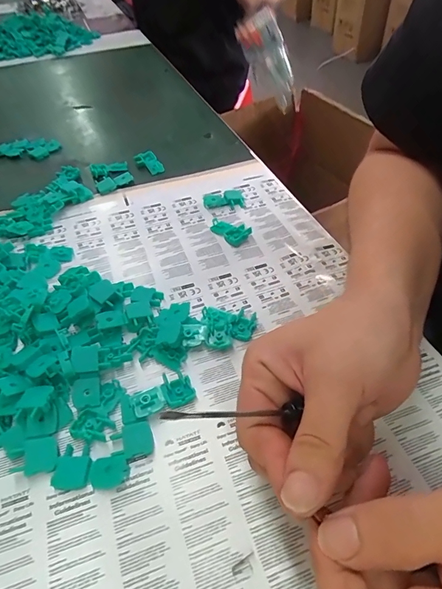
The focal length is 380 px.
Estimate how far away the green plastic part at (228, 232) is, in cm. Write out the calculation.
Edge pixels: (212, 219), (248, 238)
Real size ≈ 4.0 cm
Size in the image = √((248 - 212)² + (238 - 219)²) = 41 px
Depth = focal length · real size / size in the image = 380 · 4.0 / 41 = 37.1 cm
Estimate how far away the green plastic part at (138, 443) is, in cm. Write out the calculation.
Edge pixels: (133, 422), (142, 457)
Real size ≈ 2.3 cm
Size in the image = √((142 - 133)² + (457 - 422)²) = 36 px
Depth = focal length · real size / size in the image = 380 · 2.3 / 36 = 24.3 cm
